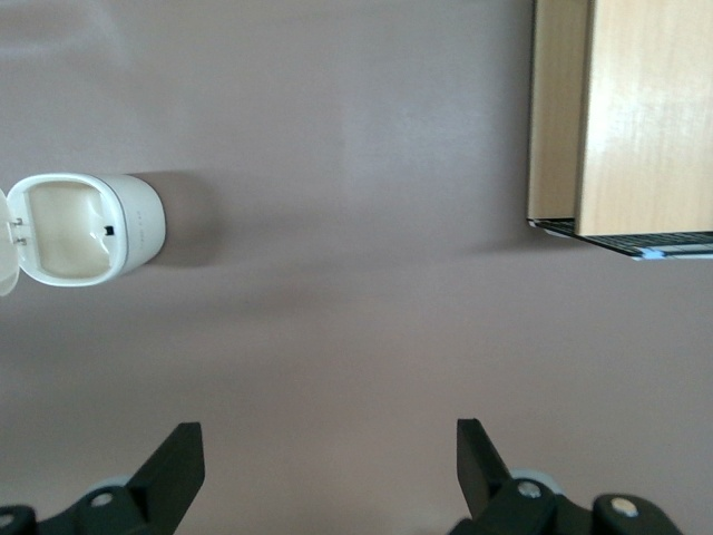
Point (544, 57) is 1.6 in above the table.
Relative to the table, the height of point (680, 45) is 6.3 in.
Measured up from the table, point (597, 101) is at 6.2 in.
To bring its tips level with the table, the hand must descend 18.5 in.
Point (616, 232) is 6.5 in above the table.
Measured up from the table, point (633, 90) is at 6.3 in.
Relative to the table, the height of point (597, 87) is 6.2 in.
